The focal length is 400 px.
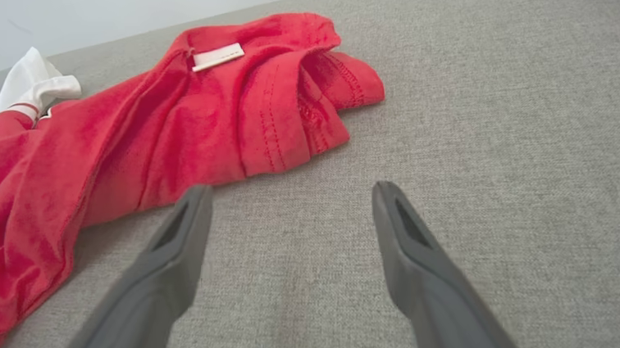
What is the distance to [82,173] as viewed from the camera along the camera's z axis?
6.76 inches

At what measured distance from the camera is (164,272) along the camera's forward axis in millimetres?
79

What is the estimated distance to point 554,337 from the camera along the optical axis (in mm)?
120

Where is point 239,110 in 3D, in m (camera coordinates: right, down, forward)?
(-0.031, -0.028, 0.179)

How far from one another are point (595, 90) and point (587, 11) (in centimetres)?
8.0

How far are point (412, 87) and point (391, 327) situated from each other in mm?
130

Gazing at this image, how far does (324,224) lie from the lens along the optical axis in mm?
169

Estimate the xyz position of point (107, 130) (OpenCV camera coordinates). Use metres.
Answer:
(-0.090, -0.020, 0.178)

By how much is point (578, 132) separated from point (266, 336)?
151 millimetres

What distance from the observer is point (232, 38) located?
218 millimetres

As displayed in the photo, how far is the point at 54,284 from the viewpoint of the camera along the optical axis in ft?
0.606

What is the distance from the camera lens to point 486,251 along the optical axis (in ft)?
0.471

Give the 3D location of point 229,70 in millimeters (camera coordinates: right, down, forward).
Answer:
(-37, -48, 187)

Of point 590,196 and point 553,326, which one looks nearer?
point 553,326

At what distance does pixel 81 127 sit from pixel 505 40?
225 mm

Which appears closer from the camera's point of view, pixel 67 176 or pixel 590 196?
pixel 590 196

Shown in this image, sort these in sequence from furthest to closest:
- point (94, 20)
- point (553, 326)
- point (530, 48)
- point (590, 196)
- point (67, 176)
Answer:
point (94, 20)
point (530, 48)
point (67, 176)
point (590, 196)
point (553, 326)

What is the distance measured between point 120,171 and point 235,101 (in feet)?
0.206

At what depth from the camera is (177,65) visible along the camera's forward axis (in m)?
0.196

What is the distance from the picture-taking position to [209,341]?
5.93 inches

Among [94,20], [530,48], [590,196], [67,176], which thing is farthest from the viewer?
[94,20]

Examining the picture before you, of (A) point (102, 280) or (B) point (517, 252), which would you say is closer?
(B) point (517, 252)

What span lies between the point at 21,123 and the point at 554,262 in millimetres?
324
